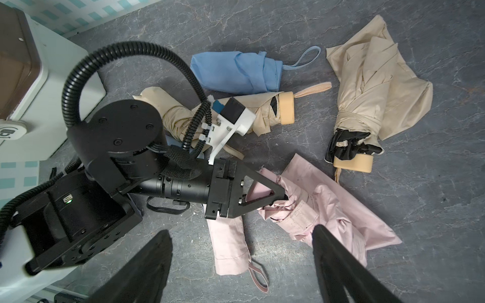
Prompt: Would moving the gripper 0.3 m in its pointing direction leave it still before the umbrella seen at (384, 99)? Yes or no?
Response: No

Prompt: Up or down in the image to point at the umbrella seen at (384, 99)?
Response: Up

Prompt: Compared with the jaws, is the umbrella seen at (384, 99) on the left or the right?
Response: Right

